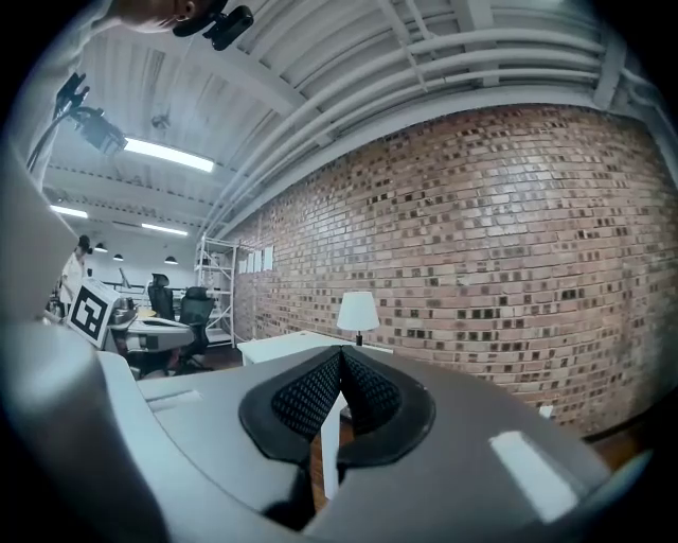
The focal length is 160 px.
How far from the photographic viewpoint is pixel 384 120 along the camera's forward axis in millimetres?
1124

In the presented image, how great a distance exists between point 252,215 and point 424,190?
2536 mm

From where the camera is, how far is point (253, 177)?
180.2 cm

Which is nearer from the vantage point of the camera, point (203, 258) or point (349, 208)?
point (349, 208)

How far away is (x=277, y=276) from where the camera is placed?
5.687ft

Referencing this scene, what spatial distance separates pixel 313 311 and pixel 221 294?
8.555 feet

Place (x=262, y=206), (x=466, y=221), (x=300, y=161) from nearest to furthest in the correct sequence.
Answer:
(x=466, y=221), (x=300, y=161), (x=262, y=206)

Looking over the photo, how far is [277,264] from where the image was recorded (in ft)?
5.771

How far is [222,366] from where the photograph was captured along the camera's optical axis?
1.715m

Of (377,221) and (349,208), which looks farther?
(349,208)

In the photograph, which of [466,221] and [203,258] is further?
[203,258]

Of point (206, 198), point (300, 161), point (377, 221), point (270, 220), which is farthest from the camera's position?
point (206, 198)

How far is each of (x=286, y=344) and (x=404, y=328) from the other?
0.773 m

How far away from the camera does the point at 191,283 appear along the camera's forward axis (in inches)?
156.46

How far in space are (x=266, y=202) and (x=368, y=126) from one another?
66.10 inches

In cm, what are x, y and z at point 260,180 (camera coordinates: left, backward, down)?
(105.9, -186.3, -113.7)

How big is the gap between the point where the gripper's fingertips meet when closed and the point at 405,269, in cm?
92.2

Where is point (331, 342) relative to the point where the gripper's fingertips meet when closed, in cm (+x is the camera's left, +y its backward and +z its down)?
(5.5, -97.4, 48.5)

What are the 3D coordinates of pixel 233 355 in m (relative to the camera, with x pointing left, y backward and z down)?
(1.689, -2.092, 1.422)

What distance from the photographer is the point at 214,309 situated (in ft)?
8.093

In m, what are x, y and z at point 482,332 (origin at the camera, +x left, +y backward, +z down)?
(-0.741, -0.637, 0.343)

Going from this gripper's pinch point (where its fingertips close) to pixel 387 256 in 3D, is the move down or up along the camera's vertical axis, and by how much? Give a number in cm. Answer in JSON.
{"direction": "up", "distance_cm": 12.0}

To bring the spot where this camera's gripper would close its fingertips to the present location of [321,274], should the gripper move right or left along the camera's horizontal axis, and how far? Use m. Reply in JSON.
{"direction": "left", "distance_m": 0.146}

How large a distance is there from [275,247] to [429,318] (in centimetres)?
169.1

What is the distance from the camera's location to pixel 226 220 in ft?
11.123

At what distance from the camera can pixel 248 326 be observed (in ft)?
6.863

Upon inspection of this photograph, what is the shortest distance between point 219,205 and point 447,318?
3827mm
